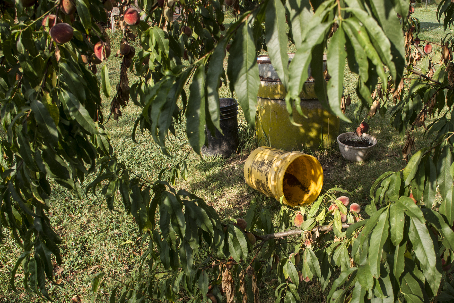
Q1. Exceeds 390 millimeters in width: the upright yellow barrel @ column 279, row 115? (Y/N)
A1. Y.

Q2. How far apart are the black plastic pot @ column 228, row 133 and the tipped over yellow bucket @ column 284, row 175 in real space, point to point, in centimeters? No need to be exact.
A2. 54

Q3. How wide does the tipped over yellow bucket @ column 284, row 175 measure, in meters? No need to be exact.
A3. 0.27

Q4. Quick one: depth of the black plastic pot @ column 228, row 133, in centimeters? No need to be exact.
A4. 291

